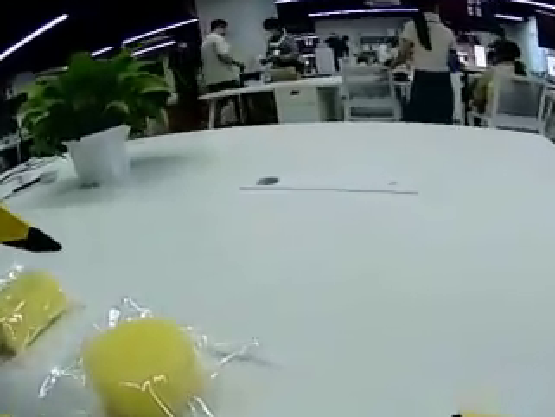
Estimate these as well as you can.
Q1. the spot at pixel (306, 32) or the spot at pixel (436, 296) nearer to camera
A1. the spot at pixel (436, 296)

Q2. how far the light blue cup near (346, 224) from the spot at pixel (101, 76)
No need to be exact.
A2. no light blue cup in this image

